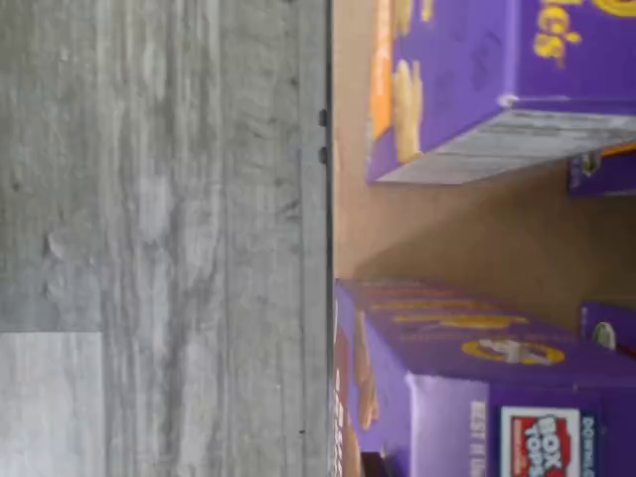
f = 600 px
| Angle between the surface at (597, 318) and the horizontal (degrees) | 90 |
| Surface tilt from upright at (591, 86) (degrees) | 87 |
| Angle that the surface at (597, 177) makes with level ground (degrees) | 88 |
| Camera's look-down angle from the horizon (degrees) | 88 |
